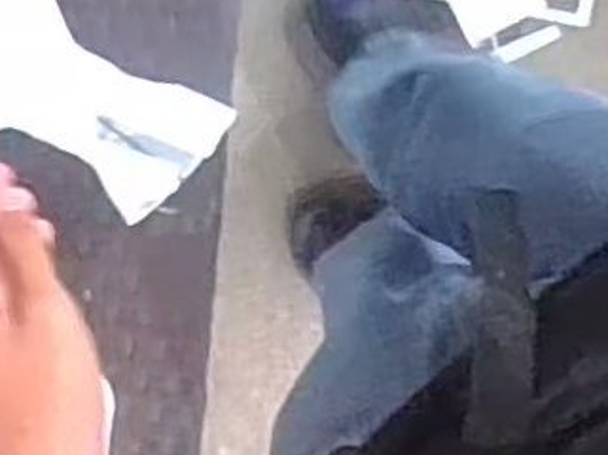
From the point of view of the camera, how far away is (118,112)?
0.639 metres

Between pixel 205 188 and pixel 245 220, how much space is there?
0.791 metres

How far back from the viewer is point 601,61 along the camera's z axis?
149.5 centimetres

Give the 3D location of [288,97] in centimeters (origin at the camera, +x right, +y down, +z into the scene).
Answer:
(-2.0, -17.0, 146.7)

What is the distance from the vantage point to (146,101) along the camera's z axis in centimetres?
64.1

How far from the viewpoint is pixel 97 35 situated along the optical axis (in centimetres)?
68.3

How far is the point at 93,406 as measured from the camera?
410 mm

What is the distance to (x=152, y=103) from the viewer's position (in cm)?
64.1

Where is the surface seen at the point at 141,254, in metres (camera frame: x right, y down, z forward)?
(-0.101, 0.017, 0.692)

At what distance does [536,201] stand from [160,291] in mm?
234

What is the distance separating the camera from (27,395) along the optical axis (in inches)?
15.83

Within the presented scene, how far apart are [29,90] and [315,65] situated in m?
0.830

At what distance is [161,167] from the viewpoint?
633mm

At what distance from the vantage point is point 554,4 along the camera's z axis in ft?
4.788

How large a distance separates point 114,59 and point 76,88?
54 mm

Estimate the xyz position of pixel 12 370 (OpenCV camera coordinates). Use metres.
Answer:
(-0.106, 0.052, 0.406)
